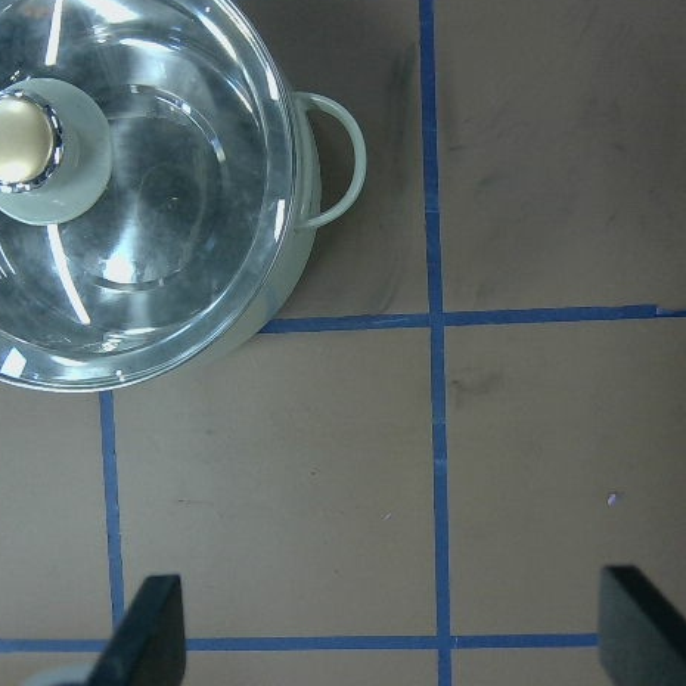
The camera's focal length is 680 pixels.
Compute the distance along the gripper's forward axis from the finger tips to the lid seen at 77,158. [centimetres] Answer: 17 centimetres
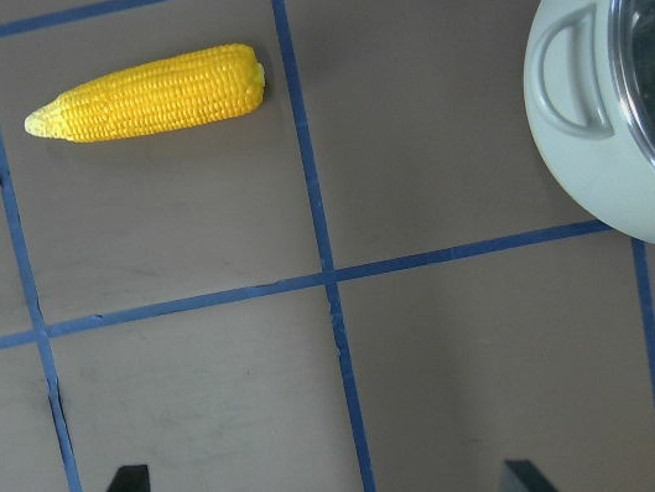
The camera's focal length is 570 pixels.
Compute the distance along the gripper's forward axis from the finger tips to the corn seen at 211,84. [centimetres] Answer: 26 centimetres
